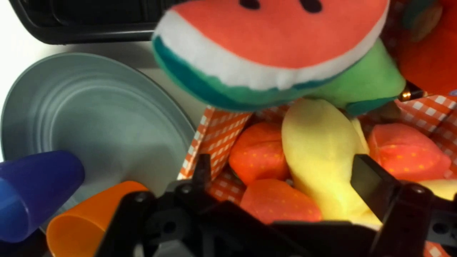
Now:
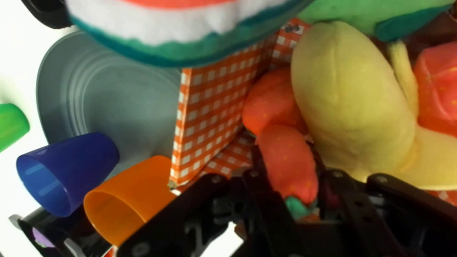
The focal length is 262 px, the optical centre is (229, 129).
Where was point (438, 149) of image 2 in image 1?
hidden
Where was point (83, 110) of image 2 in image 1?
[52, 126]
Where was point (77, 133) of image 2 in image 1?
[39, 150]
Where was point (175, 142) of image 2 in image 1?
[181, 173]
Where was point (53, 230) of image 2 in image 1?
out of view
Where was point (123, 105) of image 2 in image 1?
[102, 127]
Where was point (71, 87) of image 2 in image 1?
[46, 102]
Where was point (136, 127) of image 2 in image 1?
[111, 150]
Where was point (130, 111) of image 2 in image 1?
[108, 133]
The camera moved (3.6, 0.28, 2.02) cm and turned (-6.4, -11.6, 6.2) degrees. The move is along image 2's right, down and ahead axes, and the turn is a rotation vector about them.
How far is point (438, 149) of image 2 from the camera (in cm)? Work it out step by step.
In image 1: hidden, so can't triangulate
Depth by eye ~ 11.6 cm
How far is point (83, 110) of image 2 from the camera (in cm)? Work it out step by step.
In image 1: (52, 126)
Lens distortion: small
Without the rotation = (52, 126) rotated by (6.4, 11.6, -6.2) degrees = (119, 113)
Parallax in x = 119 - 83 = 36 px
Pixels from centre = 119 - 229 = -110 px
Depth = (focal length * move right - pixels from centre * move ahead) / parallax = (262 * 3.6 - (-110) * 2.02) / 36 = (943.2 - (-222.2)) / 36 = 1165.4 / 36 = 32.4 cm
